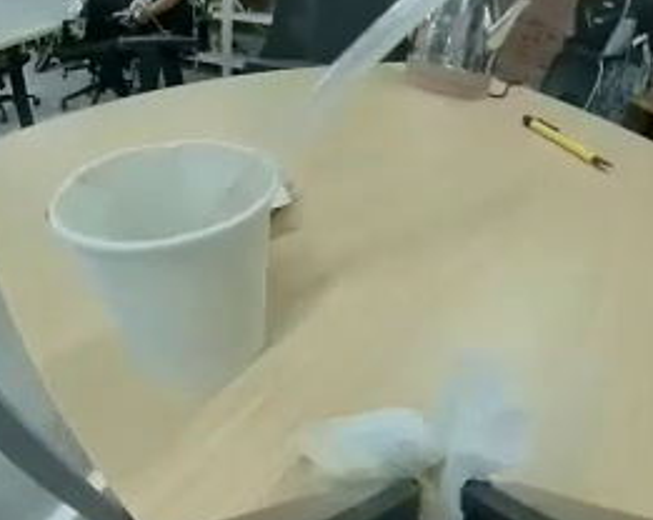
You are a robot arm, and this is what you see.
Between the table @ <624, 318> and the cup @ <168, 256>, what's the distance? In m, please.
roughly 0.225 m

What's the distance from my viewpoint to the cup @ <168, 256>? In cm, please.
roughly 10.5 cm

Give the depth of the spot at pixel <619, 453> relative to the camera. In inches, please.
roughly 4.3 in

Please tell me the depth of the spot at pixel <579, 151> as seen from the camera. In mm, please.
roughly 401 mm

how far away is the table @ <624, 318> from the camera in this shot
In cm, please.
roughly 17.2 cm

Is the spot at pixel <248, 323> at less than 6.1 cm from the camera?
nope

